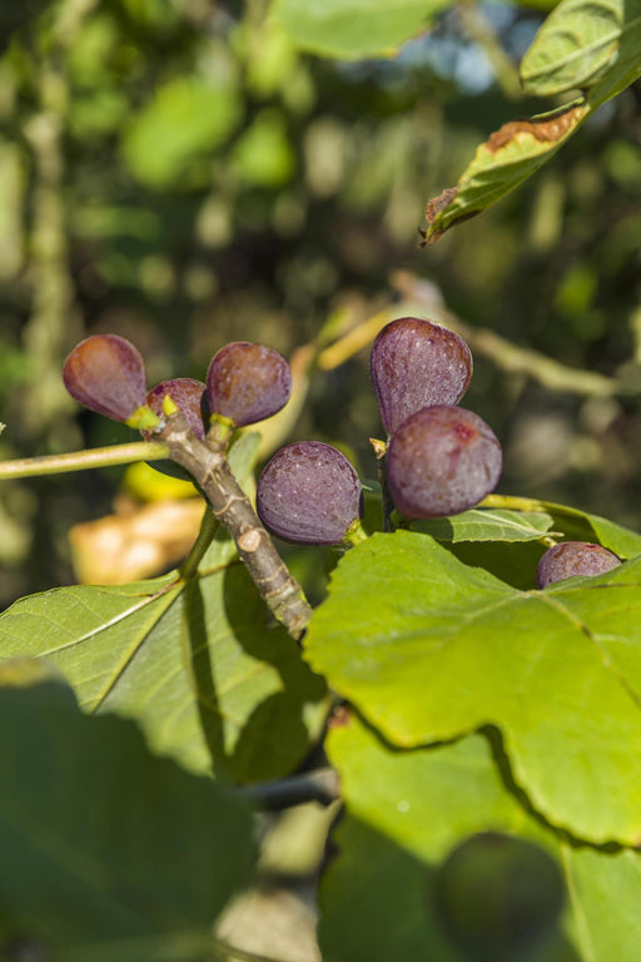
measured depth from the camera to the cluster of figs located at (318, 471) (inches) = 21
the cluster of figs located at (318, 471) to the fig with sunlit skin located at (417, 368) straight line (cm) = 6
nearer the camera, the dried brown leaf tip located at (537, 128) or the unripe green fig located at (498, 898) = unripe green fig
